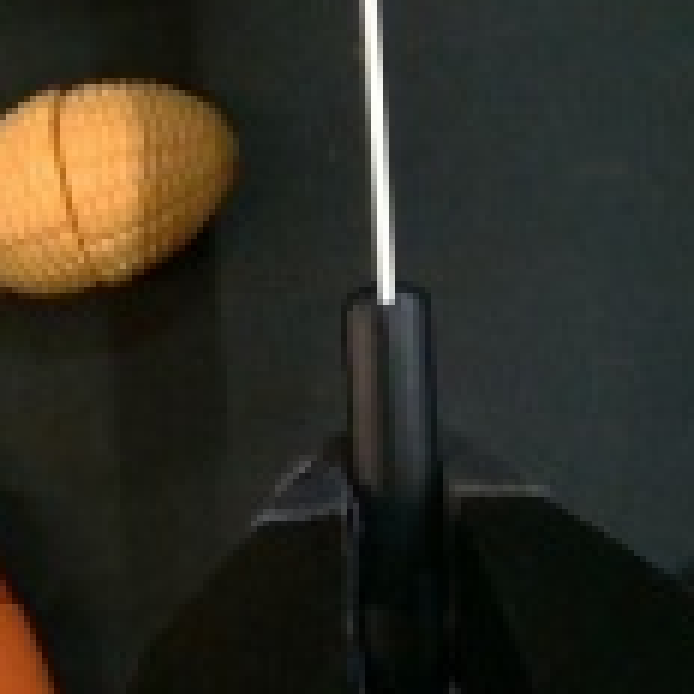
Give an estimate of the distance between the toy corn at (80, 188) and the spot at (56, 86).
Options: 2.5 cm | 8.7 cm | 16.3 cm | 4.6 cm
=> 4.6 cm
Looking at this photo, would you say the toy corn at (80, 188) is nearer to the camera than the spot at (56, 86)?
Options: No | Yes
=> Yes
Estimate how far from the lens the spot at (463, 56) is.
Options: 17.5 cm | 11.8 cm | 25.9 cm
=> 25.9 cm
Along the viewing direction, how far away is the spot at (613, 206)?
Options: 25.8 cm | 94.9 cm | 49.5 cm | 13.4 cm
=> 25.8 cm
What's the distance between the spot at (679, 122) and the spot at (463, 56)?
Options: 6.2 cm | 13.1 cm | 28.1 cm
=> 6.2 cm
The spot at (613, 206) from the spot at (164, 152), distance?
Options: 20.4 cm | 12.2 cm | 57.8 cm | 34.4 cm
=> 12.2 cm
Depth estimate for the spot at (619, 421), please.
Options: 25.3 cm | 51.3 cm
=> 25.3 cm
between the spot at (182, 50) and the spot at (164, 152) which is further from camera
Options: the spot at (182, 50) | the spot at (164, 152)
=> the spot at (182, 50)
